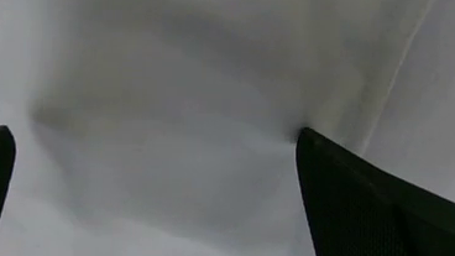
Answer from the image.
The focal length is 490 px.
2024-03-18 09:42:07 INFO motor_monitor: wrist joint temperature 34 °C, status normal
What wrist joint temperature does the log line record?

34 °C

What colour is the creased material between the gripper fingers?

It is a pale grey or off-white.

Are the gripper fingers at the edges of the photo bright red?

No, they're black

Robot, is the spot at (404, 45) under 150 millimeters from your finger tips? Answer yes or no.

Yes.

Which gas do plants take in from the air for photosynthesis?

Carbon dioxide

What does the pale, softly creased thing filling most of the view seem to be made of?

Fabric, by the look of it

